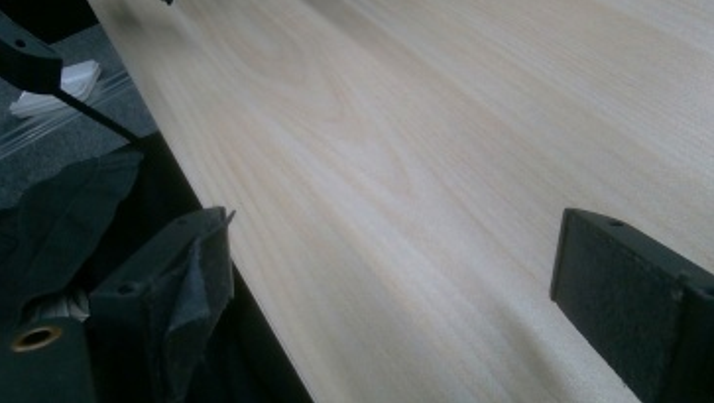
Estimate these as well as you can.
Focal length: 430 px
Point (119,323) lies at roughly 0.061 m from the camera.
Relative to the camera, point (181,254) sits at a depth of 0.073 m.
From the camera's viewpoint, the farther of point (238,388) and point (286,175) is point (238,388).
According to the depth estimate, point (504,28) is 0.189 m from the camera.
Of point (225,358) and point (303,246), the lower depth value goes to point (303,246).
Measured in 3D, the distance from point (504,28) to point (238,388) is 0.207 m.
